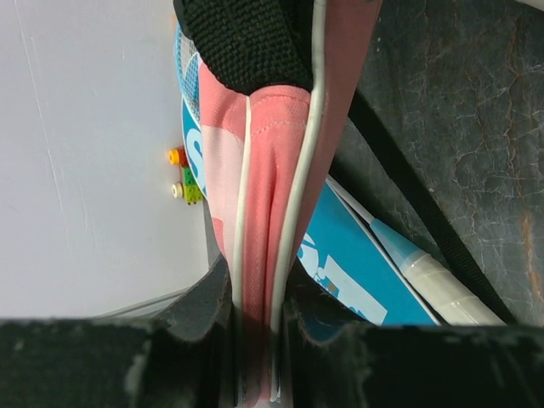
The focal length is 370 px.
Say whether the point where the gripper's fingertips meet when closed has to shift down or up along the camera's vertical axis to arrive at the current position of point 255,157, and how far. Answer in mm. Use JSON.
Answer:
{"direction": "up", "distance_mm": 30}

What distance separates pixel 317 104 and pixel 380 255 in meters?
0.248

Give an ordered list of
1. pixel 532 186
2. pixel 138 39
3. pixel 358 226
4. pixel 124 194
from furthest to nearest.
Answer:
1. pixel 124 194
2. pixel 138 39
3. pixel 358 226
4. pixel 532 186

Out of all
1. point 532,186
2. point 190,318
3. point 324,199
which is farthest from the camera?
point 324,199

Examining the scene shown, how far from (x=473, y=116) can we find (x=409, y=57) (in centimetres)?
6.4

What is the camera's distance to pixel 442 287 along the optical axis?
0.254 meters

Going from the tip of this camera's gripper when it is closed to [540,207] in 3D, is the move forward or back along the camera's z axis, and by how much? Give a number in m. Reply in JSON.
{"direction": "forward", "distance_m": 0.063}

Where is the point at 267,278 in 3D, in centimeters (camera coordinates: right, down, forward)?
(-0.1, 1.8, 9.0)

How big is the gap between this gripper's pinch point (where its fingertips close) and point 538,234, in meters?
0.173

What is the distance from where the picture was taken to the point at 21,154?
55.0 cm

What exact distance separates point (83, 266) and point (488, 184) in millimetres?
638

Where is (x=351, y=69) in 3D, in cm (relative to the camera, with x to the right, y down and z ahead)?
(1.9, -3.2, 8.9)

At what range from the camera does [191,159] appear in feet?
2.077

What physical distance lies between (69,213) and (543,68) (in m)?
0.643

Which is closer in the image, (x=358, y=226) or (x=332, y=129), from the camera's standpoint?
(x=332, y=129)

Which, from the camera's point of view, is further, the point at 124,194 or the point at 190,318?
the point at 124,194

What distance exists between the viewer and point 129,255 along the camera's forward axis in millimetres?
686

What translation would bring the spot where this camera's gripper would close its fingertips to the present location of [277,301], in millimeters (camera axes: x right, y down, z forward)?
(6, 5, -58)

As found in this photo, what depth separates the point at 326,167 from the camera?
0.292 ft

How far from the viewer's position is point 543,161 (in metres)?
0.206

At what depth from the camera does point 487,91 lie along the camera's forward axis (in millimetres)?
223

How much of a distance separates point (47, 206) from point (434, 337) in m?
0.674

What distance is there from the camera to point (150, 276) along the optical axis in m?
0.720

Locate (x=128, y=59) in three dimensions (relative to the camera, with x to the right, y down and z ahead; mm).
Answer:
(-234, -235, 594)

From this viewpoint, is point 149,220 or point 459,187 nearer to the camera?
point 459,187

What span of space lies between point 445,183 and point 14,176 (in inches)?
23.44

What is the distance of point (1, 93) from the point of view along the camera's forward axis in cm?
51.7
